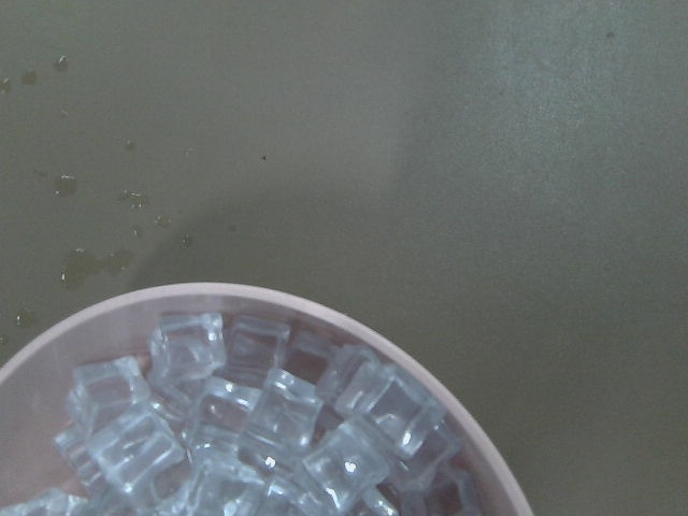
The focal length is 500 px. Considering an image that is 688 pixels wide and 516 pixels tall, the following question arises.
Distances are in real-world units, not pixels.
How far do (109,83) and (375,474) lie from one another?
243 mm

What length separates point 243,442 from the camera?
183 mm

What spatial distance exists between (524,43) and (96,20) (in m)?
0.231

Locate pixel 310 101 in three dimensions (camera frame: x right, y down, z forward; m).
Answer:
(-0.018, -0.079, 0.253)

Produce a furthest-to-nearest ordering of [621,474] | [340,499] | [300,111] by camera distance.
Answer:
1. [300,111]
2. [621,474]
3. [340,499]

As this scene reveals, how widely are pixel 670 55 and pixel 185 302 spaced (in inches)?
9.38

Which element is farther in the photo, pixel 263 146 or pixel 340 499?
pixel 263 146

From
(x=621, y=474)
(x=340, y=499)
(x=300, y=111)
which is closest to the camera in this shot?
(x=340, y=499)

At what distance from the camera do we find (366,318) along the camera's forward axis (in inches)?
9.39

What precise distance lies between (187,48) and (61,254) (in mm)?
130

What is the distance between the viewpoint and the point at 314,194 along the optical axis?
0.816ft

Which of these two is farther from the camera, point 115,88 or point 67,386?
point 115,88

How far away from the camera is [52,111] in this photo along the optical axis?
0.909ft

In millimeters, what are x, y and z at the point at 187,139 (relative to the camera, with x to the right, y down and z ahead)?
(-83, -62, 262)

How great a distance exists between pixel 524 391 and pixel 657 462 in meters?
0.061

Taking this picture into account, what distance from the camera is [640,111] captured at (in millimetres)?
227

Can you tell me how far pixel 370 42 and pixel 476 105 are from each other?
0.063 m

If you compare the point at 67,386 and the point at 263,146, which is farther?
the point at 263,146

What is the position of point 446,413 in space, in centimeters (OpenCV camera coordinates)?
(3.2, 5.0, 15.7)

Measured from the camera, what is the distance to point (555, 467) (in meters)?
0.219

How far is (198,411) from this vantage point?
0.611 ft

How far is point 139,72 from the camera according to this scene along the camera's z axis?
27.0 centimetres

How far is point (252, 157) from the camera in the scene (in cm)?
25.6
